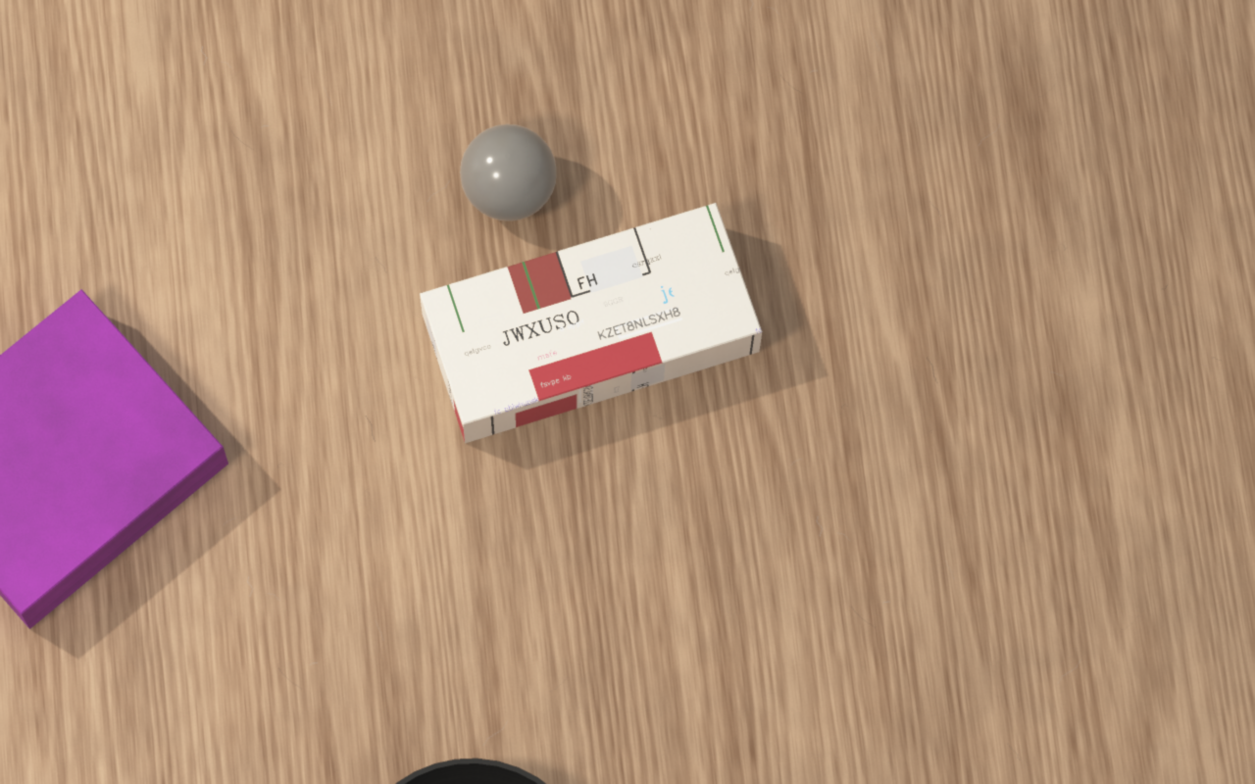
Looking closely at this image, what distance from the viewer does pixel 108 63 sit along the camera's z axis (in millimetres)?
2334

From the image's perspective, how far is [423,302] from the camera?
7.387ft

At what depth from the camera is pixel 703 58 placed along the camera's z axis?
234.0cm

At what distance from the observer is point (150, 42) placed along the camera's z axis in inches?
92.07

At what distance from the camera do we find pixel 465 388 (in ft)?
7.336

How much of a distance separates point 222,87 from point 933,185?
1.408ft

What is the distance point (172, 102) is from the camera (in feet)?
7.636

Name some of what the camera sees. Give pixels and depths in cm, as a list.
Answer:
- box (590, 322): 224.9 cm

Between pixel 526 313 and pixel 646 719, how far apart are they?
244mm

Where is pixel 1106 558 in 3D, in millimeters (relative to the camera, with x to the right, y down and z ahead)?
(277, 96, 2252)

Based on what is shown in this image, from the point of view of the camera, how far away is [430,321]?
224.8cm

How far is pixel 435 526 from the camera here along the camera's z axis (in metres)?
2.252

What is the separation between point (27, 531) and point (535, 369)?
0.303 m

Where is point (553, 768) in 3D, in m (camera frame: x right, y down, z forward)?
(-0.042, 0.214, 2.211)

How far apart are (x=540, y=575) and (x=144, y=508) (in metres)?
0.230
